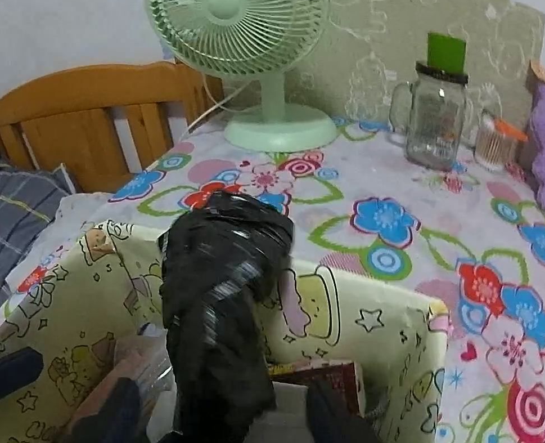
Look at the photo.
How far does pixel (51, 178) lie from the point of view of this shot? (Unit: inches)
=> 32
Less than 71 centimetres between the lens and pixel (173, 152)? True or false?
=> true
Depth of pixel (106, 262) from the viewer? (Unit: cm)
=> 19
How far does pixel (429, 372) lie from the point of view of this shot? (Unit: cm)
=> 11
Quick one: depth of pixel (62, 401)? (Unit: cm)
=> 16
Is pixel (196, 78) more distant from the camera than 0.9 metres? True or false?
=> false
